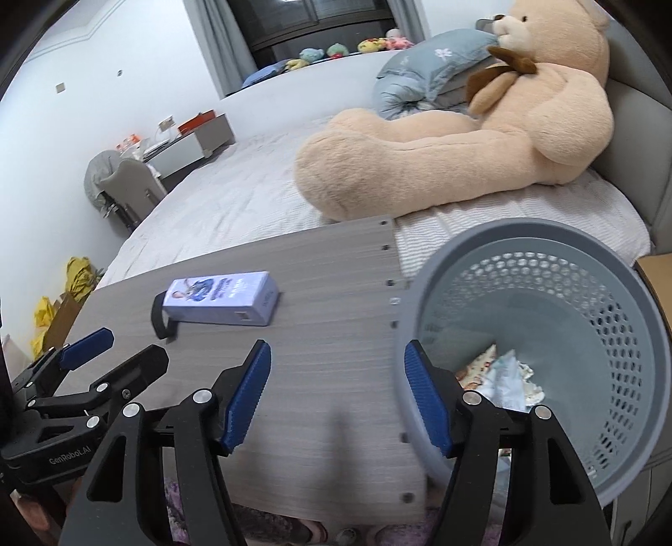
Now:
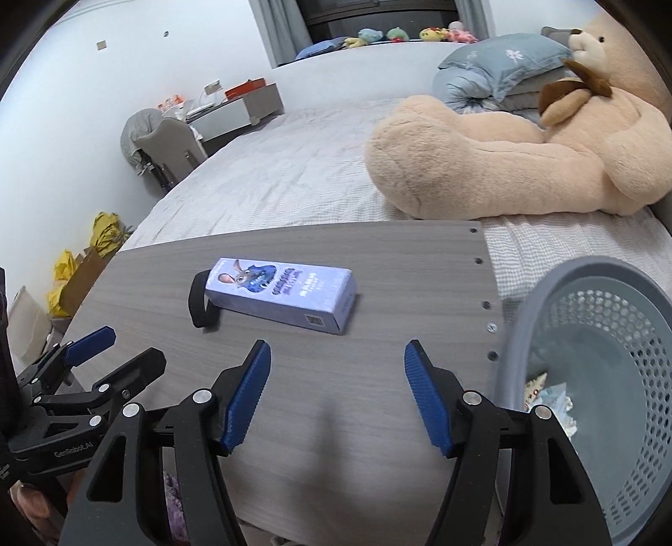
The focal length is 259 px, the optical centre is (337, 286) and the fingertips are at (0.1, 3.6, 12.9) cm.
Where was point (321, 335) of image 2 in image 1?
[252, 329]
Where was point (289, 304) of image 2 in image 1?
[221, 305]
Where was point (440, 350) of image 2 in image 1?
[348, 326]
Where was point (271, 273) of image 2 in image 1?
[210, 285]
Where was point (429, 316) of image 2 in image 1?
[341, 299]
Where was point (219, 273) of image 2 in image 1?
[172, 292]
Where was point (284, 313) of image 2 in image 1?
[221, 315]
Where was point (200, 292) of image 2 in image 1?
[160, 309]
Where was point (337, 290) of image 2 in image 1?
[256, 288]
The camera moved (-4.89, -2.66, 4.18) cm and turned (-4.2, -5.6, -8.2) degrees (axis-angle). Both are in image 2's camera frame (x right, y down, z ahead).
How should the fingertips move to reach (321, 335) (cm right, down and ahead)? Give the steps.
Same point in image 1: (252, 329)
Lens distortion: too large to triangulate
Estimated depth ≈ 20.7 cm
Right of the camera = (x − centre x) × depth / focal length = (321 − 337) × 20.7 / 259 = -1.3 cm
Down from the camera = (y − centre y) × depth / focal length = (335 − 286) × 20.7 / 259 = 3.9 cm
From the fingertips = (right, down, depth) − fingertips = (-1.3, 3.9, 20.7) − (0.1, 3.6, 12.9) = (-1.4, 0.3, 7.8) cm
Is that point where the fingertips would close? no
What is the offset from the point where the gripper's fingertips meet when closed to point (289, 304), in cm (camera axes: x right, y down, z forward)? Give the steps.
Same point in image 1: (221, 305)
Lens distortion: too large to triangulate
Estimated depth ≈ 19.5 cm
Right of the camera = (x − centre x) × depth / focal length = (289 − 337) × 19.5 / 259 = -3.6 cm
Down from the camera = (y − centre y) × depth / focal length = (304 − 286) × 19.5 / 259 = 1.4 cm
From the fingertips = (right, down, depth) − fingertips = (-3.6, 1.4, 19.5) − (0.1, 3.6, 12.9) = (-3.7, -2.2, 6.6) cm
Is that point where the fingertips would close? no
